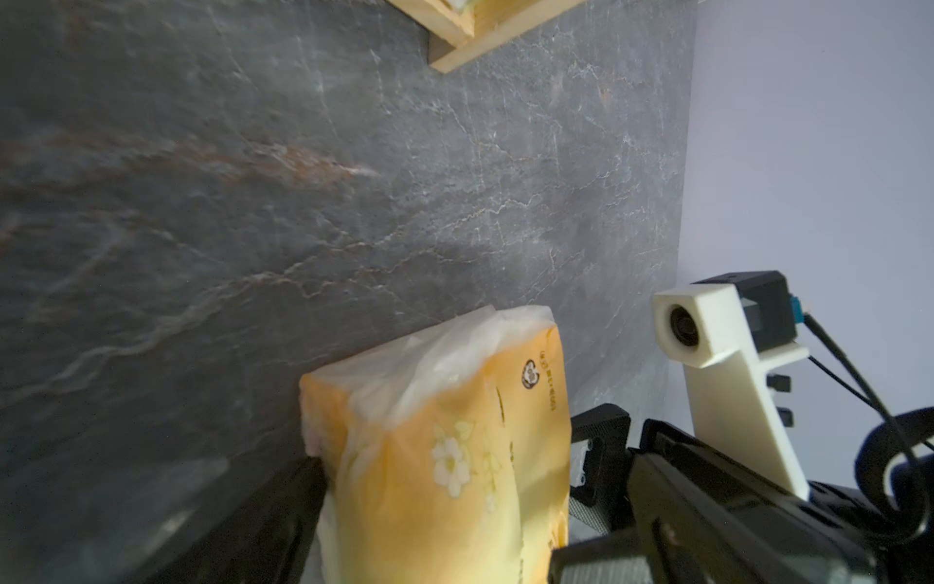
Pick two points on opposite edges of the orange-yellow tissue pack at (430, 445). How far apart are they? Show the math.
True size ≈ 10.3 cm
Endpoints: (305, 447), (570, 444)
Size in pixels = √((570 − 305)² + (447 − 444)²) = 265 px
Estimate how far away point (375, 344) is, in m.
0.122
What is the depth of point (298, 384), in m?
0.103
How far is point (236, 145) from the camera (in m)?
0.087
